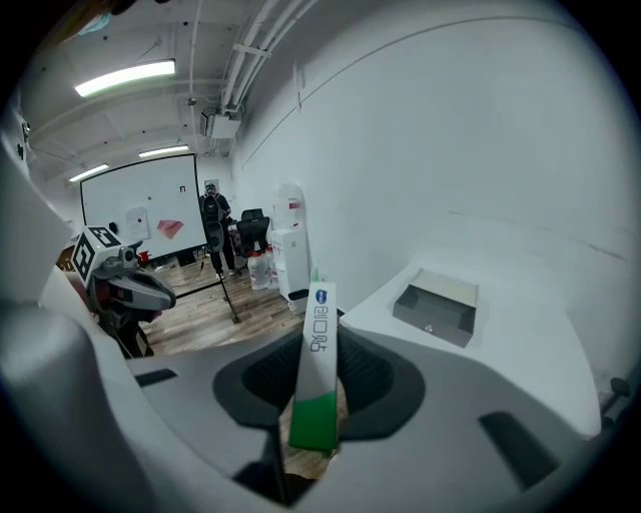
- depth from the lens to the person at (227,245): 2088 millimetres
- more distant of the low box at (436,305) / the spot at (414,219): The spot at (414,219)
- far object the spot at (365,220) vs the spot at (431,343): The spot at (365,220)
